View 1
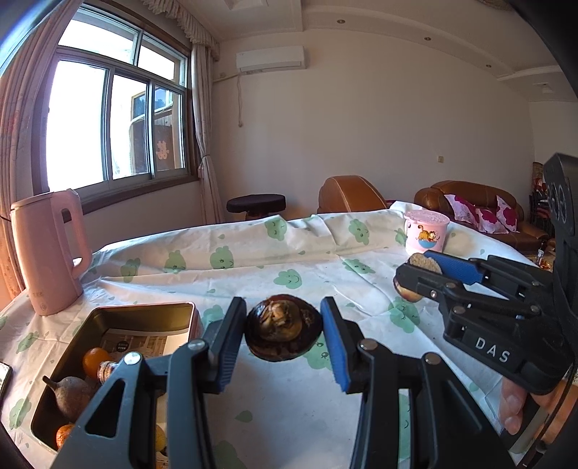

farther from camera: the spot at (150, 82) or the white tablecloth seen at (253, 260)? The spot at (150, 82)
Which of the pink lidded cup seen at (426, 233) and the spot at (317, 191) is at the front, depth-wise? The pink lidded cup seen at (426, 233)
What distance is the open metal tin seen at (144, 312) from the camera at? 21.5 centimetres
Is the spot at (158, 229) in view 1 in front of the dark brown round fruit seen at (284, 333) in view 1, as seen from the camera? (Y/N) N
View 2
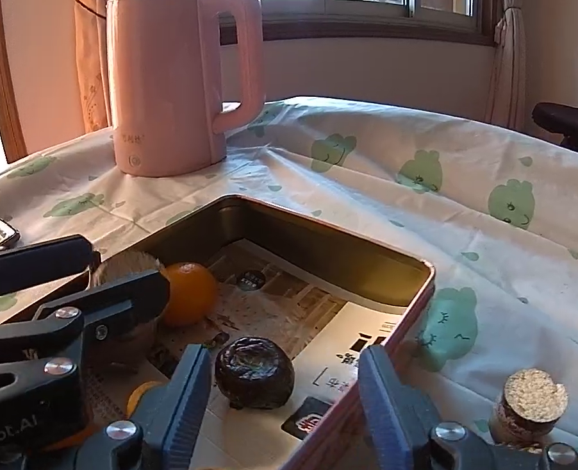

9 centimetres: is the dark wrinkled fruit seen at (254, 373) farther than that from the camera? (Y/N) Y
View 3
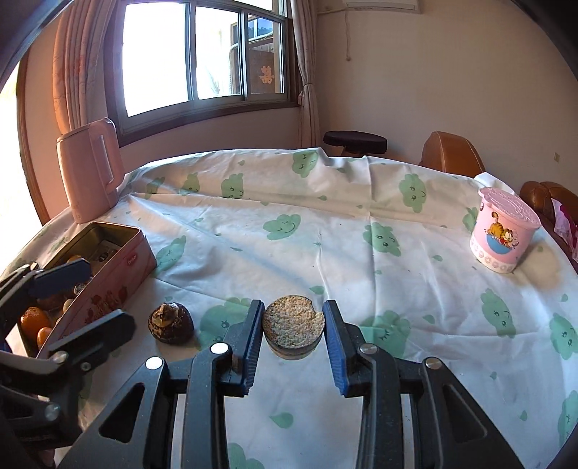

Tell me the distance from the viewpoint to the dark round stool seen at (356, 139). 166.9 centimetres
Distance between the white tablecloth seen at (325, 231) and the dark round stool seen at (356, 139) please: 174.6 centimetres
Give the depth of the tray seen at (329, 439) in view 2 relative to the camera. 12.3 centimetres
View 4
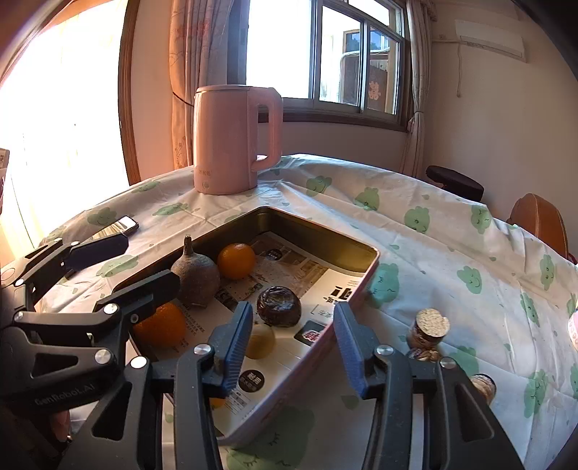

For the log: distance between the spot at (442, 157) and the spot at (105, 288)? 264.1 centimetres
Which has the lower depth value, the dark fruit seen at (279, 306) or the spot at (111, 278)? The dark fruit seen at (279, 306)
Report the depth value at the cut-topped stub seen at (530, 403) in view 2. 13.4 centimetres
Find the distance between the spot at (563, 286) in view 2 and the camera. 23.7 centimetres
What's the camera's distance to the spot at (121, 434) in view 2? 7.3 centimetres
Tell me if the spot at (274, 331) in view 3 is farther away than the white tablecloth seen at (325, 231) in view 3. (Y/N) N
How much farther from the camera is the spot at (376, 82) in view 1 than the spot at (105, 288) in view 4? 169.7 centimetres
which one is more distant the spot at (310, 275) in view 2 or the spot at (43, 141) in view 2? The spot at (43, 141) in view 2
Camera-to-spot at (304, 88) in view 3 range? 178.2 centimetres
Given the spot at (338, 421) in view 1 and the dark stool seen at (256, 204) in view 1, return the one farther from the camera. The dark stool seen at (256, 204) in view 1
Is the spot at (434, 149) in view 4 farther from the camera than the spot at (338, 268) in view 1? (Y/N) Y
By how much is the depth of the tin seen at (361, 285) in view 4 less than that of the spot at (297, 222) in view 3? 12.4 centimetres
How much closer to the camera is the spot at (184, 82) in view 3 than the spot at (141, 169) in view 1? 43.5 centimetres
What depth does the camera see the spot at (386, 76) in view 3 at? 155.3 centimetres
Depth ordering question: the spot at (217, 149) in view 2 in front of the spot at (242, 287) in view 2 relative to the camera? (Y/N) N
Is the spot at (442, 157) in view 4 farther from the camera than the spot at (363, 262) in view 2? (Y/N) Y
